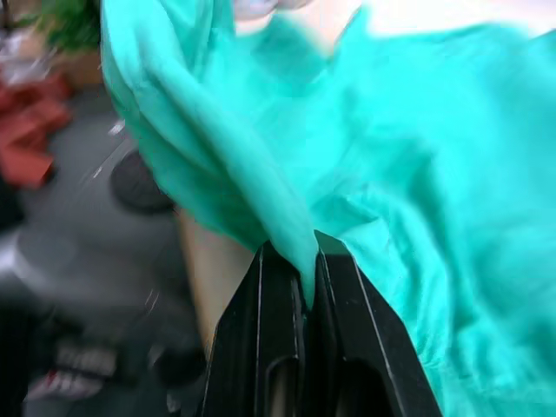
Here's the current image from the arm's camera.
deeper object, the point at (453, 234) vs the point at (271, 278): The point at (453, 234)
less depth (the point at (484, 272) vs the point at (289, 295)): The point at (289, 295)
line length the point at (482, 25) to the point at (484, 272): 31 cm
